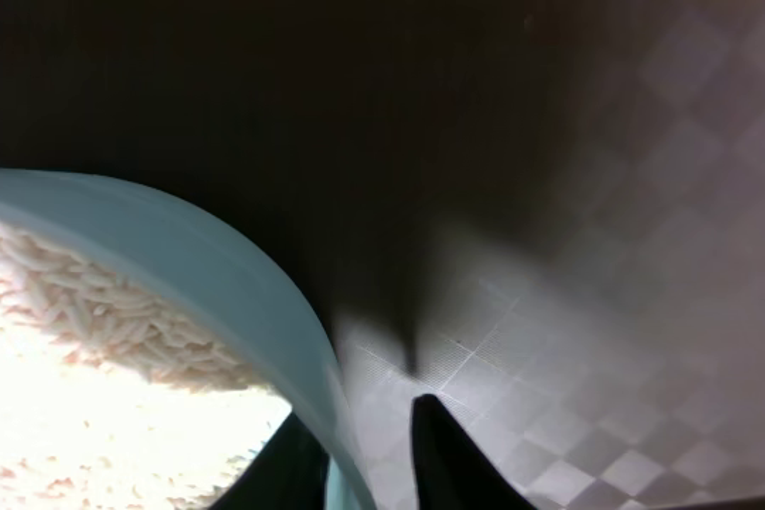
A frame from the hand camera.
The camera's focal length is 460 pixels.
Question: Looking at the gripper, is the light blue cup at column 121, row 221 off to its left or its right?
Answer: Left!

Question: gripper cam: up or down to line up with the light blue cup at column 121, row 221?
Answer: It has to go up to point at the light blue cup at column 121, row 221.

